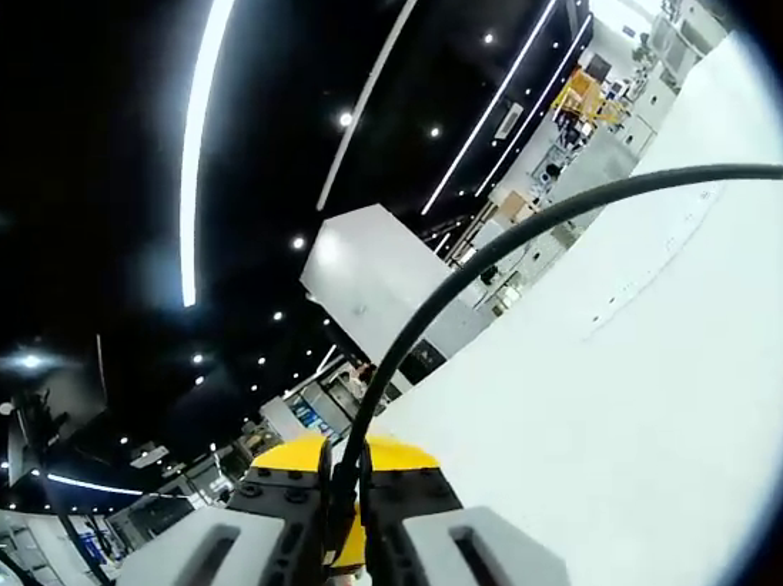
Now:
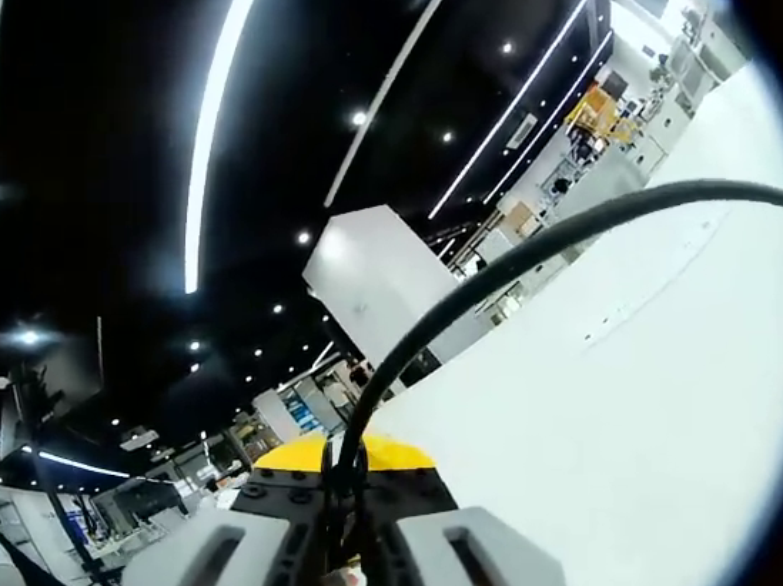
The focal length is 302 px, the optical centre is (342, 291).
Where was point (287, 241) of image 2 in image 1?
[282, 248]
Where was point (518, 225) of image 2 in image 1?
[512, 215]
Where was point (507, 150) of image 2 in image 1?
[495, 141]
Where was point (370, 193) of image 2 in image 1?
[361, 193]
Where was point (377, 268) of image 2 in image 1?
[374, 268]
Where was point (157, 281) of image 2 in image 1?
[154, 295]
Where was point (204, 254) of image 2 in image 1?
[200, 266]
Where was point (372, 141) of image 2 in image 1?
[360, 141]
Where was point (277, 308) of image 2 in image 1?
[277, 315]
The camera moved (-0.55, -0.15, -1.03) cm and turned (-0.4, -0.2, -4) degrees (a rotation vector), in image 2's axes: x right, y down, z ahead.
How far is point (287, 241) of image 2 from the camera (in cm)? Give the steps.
In image 1: (282, 248)
Lens distortion: small
Corrected for the turn = (282, 248) rotated by (0.4, 0.2, 4) degrees = (286, 242)
Parallax in x = 286 - 287 = -1 px, too small to triangulate
Depth: about 361.4 cm
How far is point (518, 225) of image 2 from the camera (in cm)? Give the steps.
In image 1: (512, 215)
Lens distortion: too large to triangulate
Depth: about 243.8 cm
